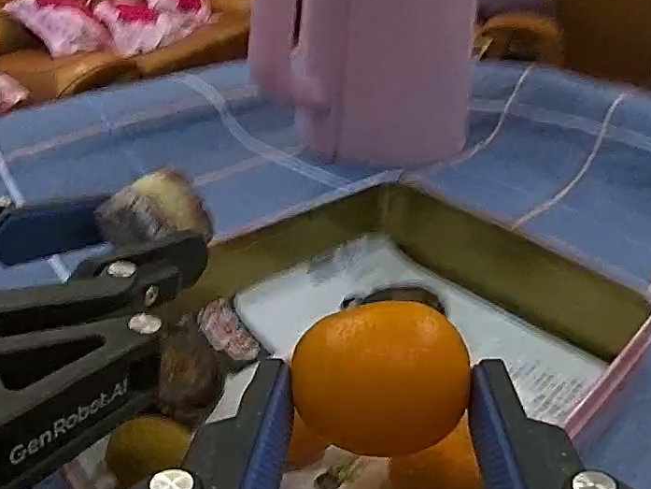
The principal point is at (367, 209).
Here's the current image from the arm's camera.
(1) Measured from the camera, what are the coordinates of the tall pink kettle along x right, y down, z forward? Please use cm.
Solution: [-0.3, -11.2, 38.1]
